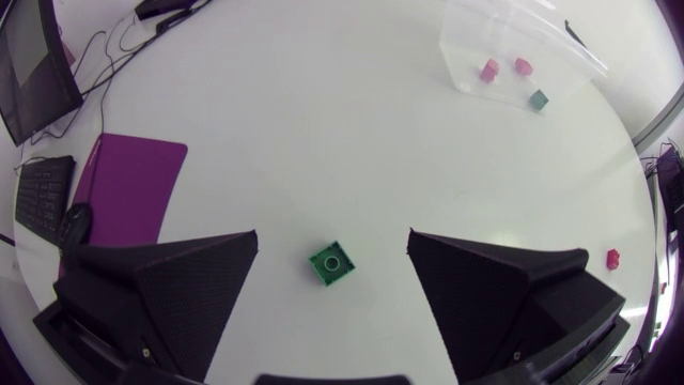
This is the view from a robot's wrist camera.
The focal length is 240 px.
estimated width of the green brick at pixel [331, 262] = 0.034m
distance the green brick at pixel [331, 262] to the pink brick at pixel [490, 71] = 0.391m
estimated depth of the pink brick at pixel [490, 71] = 0.325m
